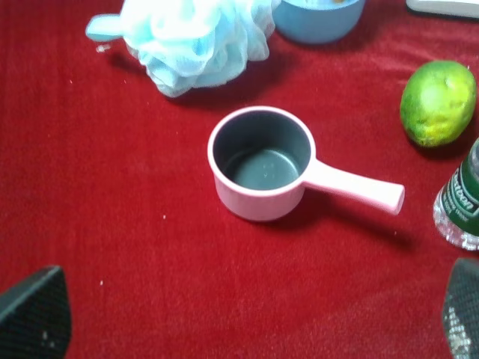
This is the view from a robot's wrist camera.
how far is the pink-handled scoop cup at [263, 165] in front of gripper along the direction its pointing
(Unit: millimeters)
291 millimeters
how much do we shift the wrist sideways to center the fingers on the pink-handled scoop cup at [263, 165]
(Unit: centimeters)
Right 1.7 centimeters
